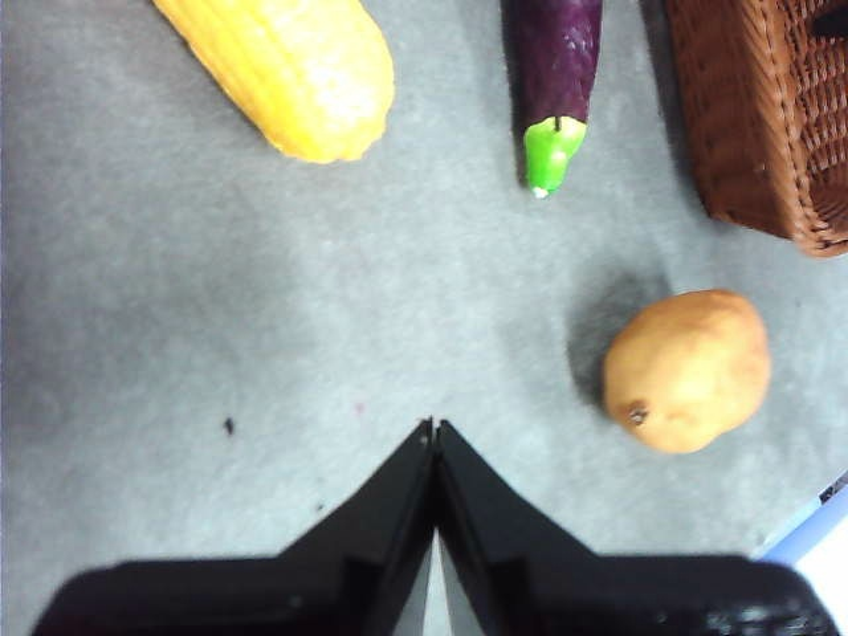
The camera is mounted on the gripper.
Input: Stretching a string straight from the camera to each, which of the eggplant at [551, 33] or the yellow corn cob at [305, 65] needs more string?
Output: the eggplant
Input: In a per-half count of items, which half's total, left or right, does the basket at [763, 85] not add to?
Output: left
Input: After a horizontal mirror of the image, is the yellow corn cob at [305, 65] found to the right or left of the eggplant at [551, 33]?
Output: right
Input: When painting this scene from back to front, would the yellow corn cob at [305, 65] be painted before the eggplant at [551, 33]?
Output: no
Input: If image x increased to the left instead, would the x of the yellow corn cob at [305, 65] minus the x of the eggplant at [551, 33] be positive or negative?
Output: positive
